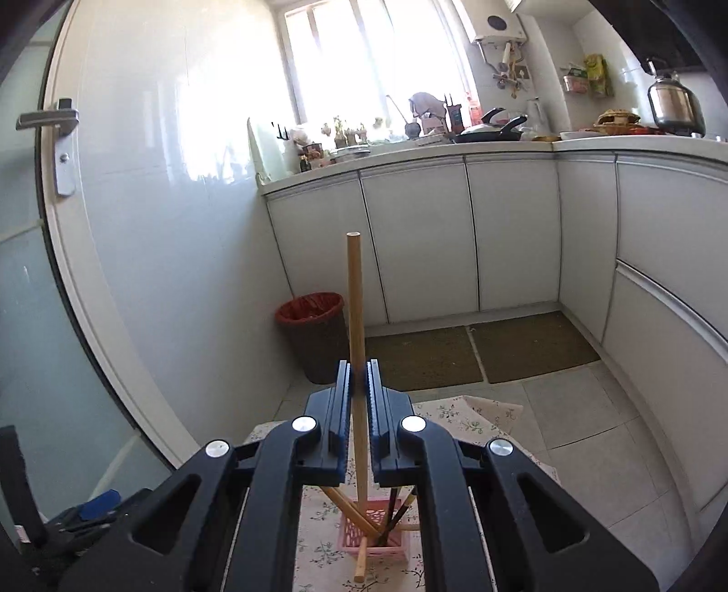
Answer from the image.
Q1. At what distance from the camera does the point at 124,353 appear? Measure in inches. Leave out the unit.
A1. 12.8

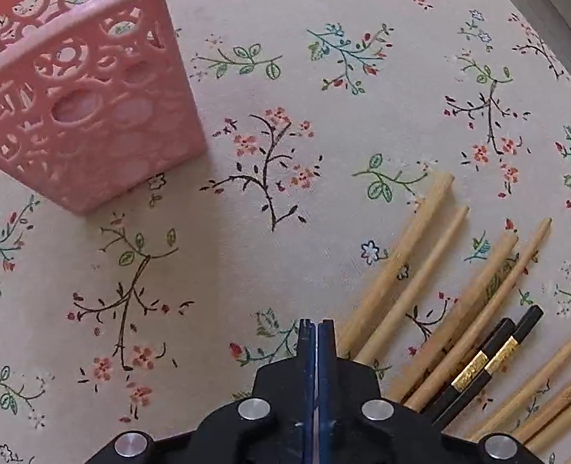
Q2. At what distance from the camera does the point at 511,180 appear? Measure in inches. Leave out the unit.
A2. 7.8

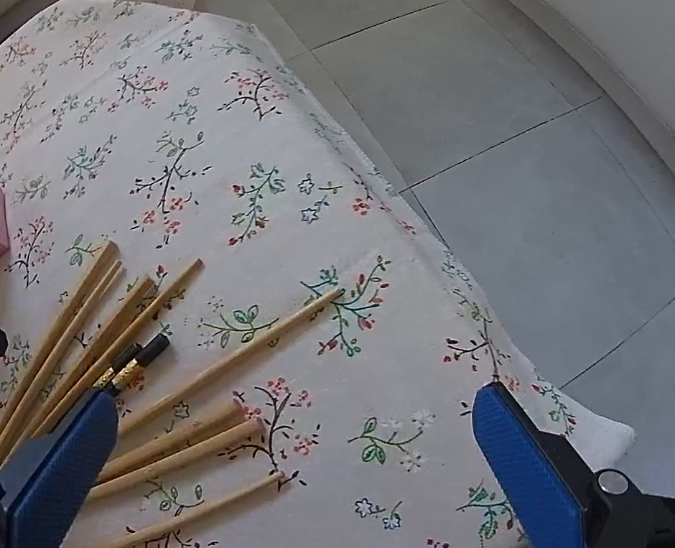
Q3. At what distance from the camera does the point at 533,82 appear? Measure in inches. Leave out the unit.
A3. 22.9

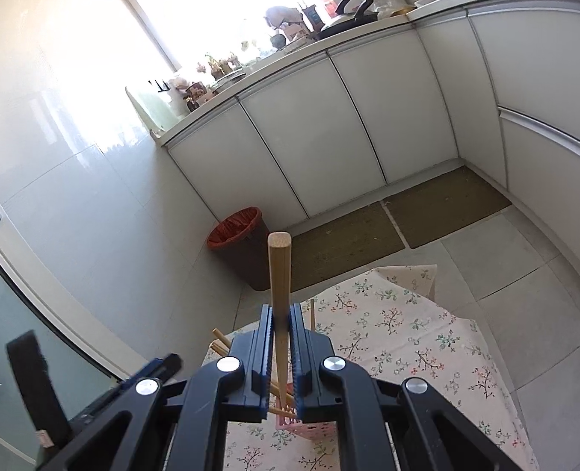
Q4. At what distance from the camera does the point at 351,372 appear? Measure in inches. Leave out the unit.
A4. 2.7

